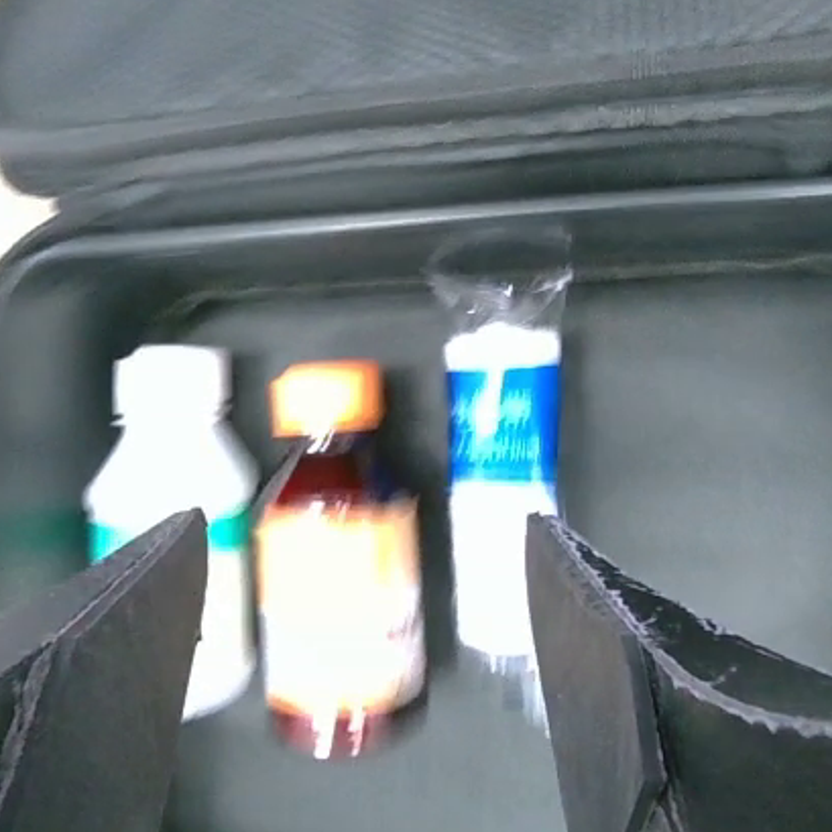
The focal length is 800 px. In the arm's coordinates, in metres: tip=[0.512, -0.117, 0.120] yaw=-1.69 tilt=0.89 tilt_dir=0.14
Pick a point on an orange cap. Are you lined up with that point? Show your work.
Orange cap: pixel (320, 397)
Spot straight below the gripper: (446, 490)
Offset right in the image: about -0.033 m
Offset up in the image: about 0.024 m
Image right, in the arm's axes = (cos(yaw), sin(yaw)) = (cos(-1.69), sin(-1.69)) = (-0.119, -0.993)
Image up, in the arm's axes = (-sin(yaw), cos(yaw)) = (0.993, -0.119)
Move = offset right * image right + offset up * image up = -0.033 * (-0.119, -0.993) + 0.024 * (0.993, -0.119) = (0.028, 0.030) m
Target = tip + move = (0.512, -0.117) + (0.028, 0.030) = (0.540, -0.087) m
Length of the move = sqrt(0.028^2 + 0.030^2) = 0.041 m
Lined up (within 0.02 m)? 0.041 >= 0.02, so no
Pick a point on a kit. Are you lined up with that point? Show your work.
Kit: pixel (265, 102)
Spot straight below the gripper: (446, 490)
Offset right in the image: about -0.022 m
Offset up in the image: about 0.083 m
Image right, in the arm's axes = (cos(yaw), sin(yaw)) = (cos(-1.69), sin(-1.69)) = (-0.119, -0.993)
Image up, in the arm's axes = (-sin(yaw), cos(yaw)) = (0.993, -0.119)
Move = offset right * image right + offset up * image up = -0.022 * (-0.119, -0.993) + 0.083 * (0.993, -0.119) = (0.085, 0.012) m
Target = tip + move = (0.512, -0.117) + (0.085, 0.012) = (0.597, -0.105) m
Length of the move = sqrt(0.085^2 + 0.012^2) = 0.086 m
Lined up (within 0.02 m)? 0.086 >= 0.02, so no
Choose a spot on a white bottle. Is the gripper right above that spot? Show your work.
White bottle: pixel (180, 458)
Spot straight below the gripper: (446, 490)
Offset right in the image: about -0.076 m
Offset up in the image: about 0.008 m
Image right, in the arm's axes = (cos(yaw), sin(yaw)) = (cos(-1.69), sin(-1.69)) = (-0.119, -0.993)
Image up, in the arm's axes = (-sin(yaw), cos(yaw)) = (0.993, -0.119)
Move = offset right * image right + offset up * image up = -0.076 * (-0.119, -0.993) + 0.008 * (0.993, -0.119) = (0.017, 0.075) m
Target = tip + move = (0.512, -0.117) + (0.017, 0.075) = (0.529, -0.042) m
Length of the move = sqrt(0.017^2 + 0.075^2) = 0.077 m
Lined up (within 0.02 m)? 0.077 >= 0.02, so no
